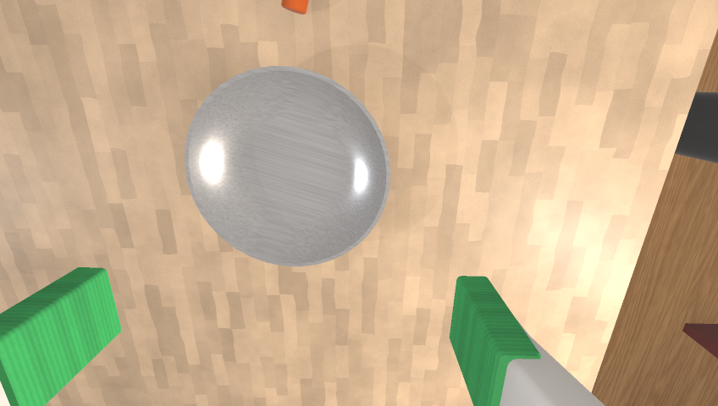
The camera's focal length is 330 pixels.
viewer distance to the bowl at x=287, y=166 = 268 millimetres
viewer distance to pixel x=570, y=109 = 251 millimetres
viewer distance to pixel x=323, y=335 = 332 millimetres
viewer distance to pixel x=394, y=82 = 247 millimetres
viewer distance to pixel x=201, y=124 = 237 millimetres
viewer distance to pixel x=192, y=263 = 307 millimetres
